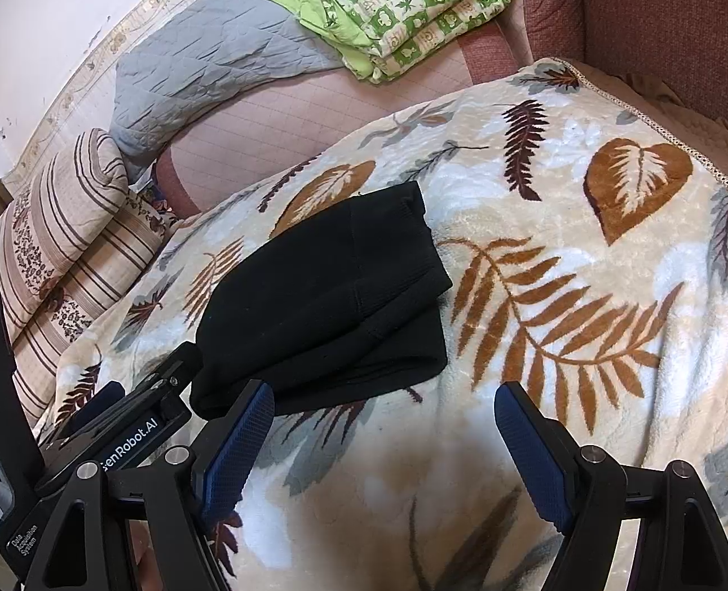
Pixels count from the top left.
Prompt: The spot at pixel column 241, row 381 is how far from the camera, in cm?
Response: 21.2 cm

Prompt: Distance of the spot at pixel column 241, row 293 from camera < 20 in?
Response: Yes

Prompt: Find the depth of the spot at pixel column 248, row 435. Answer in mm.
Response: 91 mm

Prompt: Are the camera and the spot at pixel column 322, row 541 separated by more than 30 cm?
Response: No

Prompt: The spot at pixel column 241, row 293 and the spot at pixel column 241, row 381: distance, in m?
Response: 0.081 m

